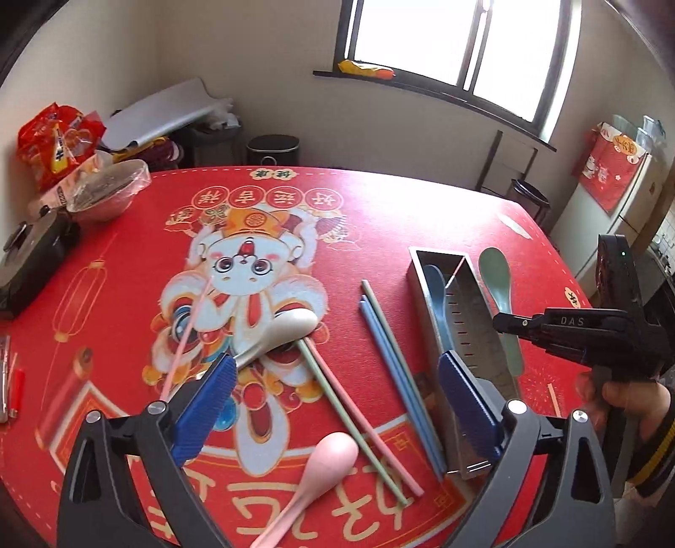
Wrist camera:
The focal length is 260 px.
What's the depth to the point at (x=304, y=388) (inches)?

Roughly 9.3 in from the viewpoint.

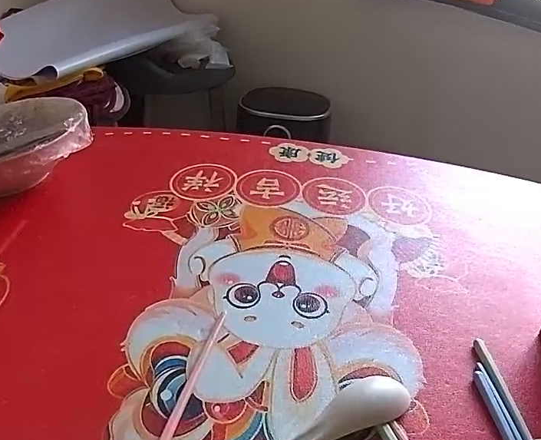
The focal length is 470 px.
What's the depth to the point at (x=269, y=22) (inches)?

Roughly 47.9 in from the viewpoint.

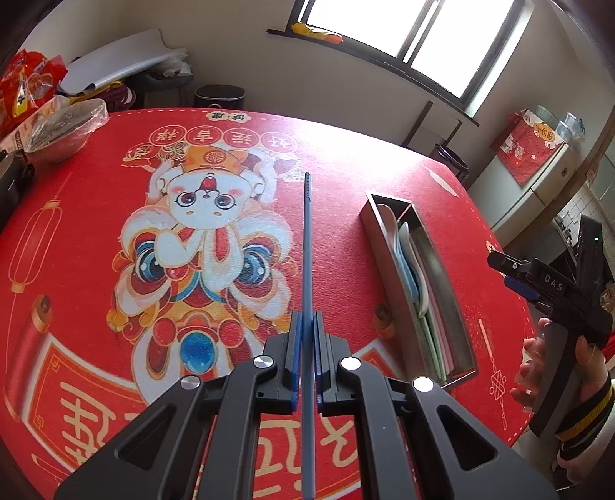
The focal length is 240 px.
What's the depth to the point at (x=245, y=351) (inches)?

Roughly 7.8 in from the viewpoint.

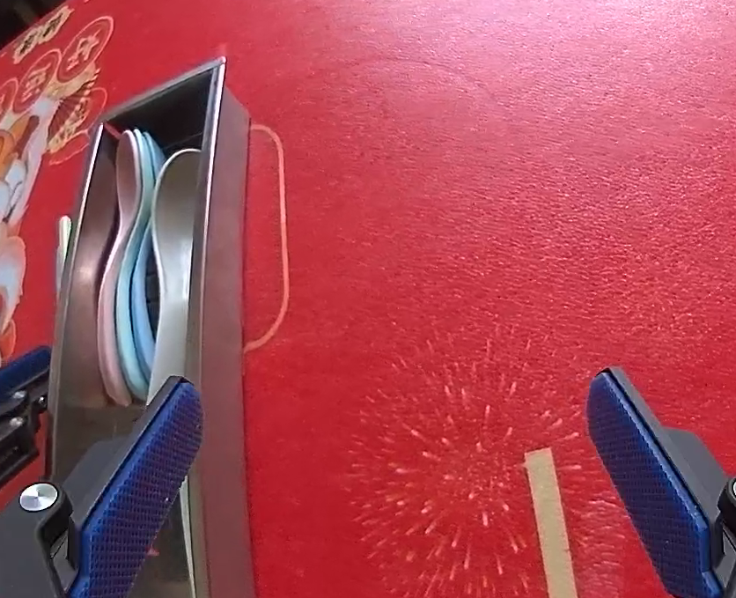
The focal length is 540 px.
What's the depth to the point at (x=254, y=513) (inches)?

Roughly 8.3 in from the viewpoint.

